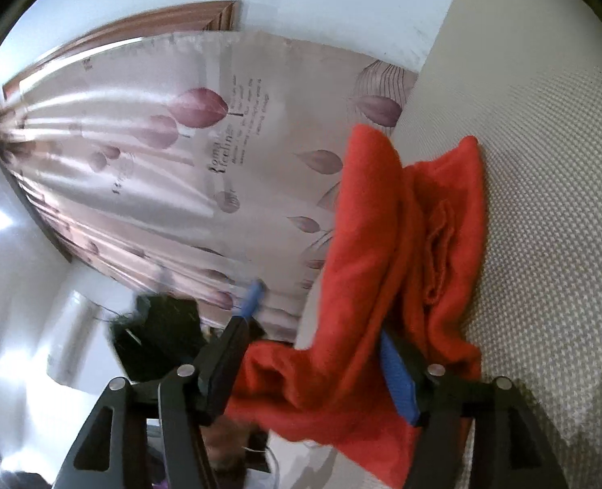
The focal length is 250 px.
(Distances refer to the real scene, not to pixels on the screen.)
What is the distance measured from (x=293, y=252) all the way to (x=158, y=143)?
0.501 meters

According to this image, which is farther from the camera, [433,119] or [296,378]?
[433,119]

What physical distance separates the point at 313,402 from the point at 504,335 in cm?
9.4

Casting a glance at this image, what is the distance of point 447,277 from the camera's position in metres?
0.116

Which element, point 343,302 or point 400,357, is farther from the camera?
point 343,302

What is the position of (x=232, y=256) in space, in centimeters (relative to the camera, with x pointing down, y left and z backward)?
(3.9, 23.2, -82.1)

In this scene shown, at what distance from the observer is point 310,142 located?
448 millimetres

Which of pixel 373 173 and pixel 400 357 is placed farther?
pixel 373 173

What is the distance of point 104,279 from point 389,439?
2334mm

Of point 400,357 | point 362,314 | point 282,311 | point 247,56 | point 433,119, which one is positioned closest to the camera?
point 400,357

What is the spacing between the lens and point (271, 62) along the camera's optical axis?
0.342m

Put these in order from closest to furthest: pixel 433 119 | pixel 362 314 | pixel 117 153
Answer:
pixel 362 314, pixel 433 119, pixel 117 153

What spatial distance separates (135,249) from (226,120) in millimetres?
868

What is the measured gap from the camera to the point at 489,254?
0.107 metres

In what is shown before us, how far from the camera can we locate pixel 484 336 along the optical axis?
0.092 m

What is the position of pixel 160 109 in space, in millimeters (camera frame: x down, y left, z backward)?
(-296, 306, -417)

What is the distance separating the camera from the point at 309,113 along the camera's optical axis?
407 millimetres

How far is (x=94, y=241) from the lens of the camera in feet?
3.605

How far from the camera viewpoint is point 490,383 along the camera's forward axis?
59mm

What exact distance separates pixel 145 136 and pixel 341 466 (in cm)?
68.0

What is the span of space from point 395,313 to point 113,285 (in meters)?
2.243

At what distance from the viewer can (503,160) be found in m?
0.107

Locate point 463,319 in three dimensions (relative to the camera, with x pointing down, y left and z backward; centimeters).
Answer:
(4.1, -9.1, -11.3)
